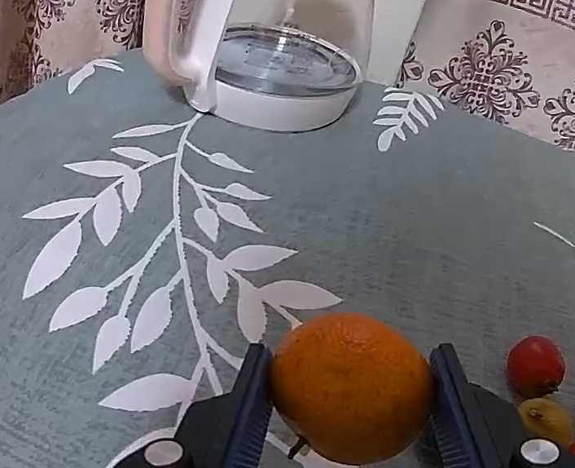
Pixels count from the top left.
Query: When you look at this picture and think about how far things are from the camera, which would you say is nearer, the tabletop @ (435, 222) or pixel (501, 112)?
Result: tabletop @ (435, 222)
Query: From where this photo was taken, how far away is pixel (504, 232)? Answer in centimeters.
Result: 31.9
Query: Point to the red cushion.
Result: Not found.
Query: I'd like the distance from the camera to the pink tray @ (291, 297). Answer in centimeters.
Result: No pink tray in this image.
